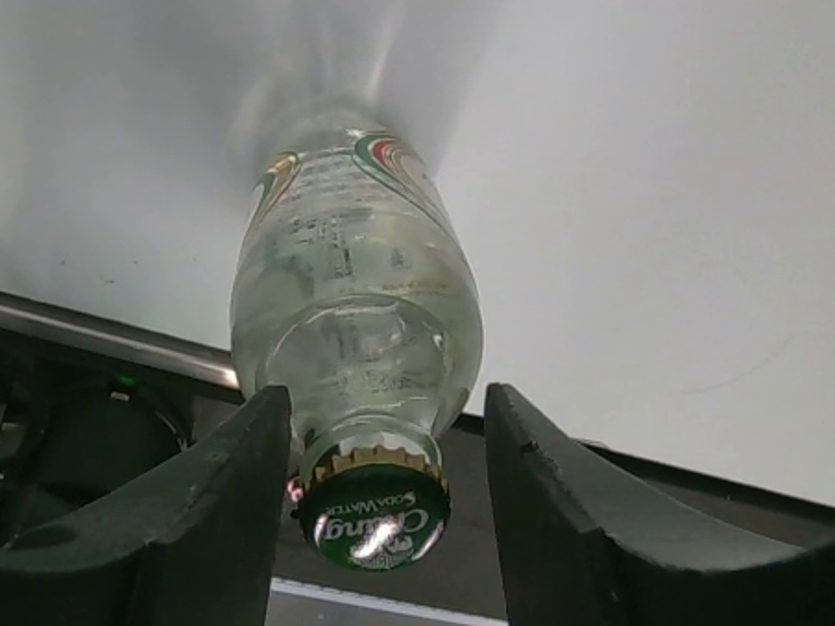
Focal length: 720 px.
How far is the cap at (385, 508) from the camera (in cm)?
13.5
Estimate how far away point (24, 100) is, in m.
0.24
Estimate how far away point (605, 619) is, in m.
0.07
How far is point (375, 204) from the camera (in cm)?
18.2
